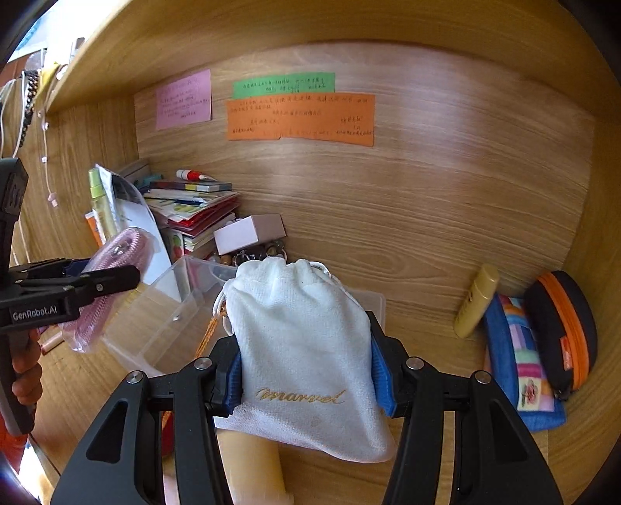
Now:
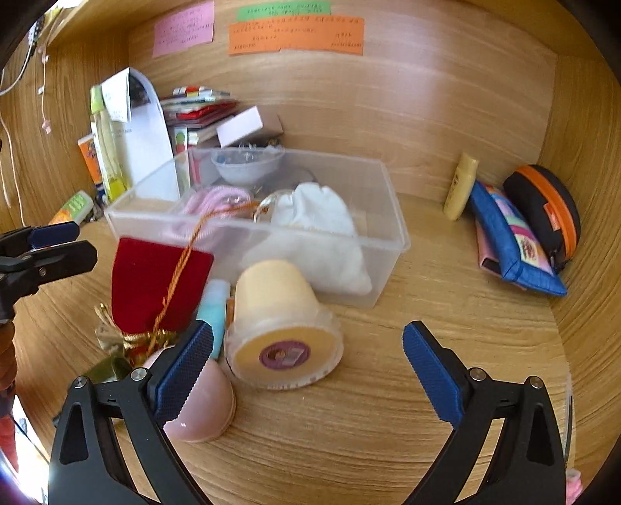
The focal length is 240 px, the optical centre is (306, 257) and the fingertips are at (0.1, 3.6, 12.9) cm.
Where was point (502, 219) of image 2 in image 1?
[510, 354]
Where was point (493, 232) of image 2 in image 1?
[498, 371]
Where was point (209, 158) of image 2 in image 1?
[206, 267]
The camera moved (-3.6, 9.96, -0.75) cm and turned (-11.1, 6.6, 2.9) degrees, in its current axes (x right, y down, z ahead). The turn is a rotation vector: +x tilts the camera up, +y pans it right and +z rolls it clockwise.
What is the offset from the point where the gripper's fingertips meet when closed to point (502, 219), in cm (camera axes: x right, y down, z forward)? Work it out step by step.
Match in image 1: (510, 354)
Lens distortion: too large to triangulate
Depth ~ 21.1 cm
Right of the camera ~ 23.1 cm
Down from the camera ~ -4.5 cm
From the fingertips = (right, down, depth) - fingertips = (23.1, -4.5, 21.1) - (0.1, 3.6, 12.9) = (23.0, -8.1, 8.2) cm
If I closed now, would that point be between the fingertips? no
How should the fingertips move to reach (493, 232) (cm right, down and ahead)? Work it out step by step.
Match in image 1: (498, 371)
Lens distortion: too large to triangulate
Depth ~ 21.4 cm
Right of the camera ~ 21.6 cm
Down from the camera ~ -2.9 cm
From the fingertips = (right, down, depth) - fingertips = (21.6, -2.9, 21.4) - (0.1, 3.6, 12.9) = (21.5, -6.5, 8.5) cm
If I closed now, would that point be between the fingertips? no
